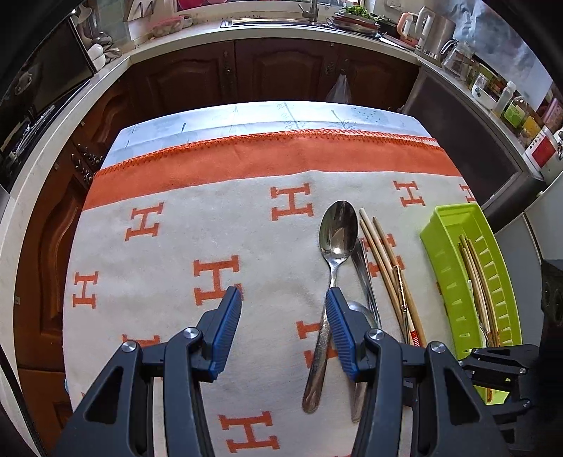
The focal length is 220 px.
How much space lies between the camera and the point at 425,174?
0.953ft

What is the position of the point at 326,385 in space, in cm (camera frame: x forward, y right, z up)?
(15.7, 4.1, -13.0)

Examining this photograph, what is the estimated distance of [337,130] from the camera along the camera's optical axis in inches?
12.44

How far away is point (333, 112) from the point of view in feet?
1.15

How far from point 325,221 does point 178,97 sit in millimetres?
732

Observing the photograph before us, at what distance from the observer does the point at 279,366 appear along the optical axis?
16.4 centimetres

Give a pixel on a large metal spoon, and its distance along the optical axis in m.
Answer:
[337,231], 0.207 m

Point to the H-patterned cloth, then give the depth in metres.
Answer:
(183,225), 0.219 metres

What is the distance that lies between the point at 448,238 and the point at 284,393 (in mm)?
224

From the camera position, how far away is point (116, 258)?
195mm

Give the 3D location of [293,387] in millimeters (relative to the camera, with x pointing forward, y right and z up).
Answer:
(156, 12, -129)

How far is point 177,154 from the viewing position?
269 mm

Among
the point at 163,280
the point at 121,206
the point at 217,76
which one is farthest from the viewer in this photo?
the point at 217,76

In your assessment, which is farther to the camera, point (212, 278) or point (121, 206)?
point (121, 206)

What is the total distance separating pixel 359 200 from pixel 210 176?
18.6 cm

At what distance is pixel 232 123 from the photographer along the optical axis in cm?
31.1

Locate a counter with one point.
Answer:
[281, 31]

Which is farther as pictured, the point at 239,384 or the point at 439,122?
the point at 439,122

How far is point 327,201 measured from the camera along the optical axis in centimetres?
24.3
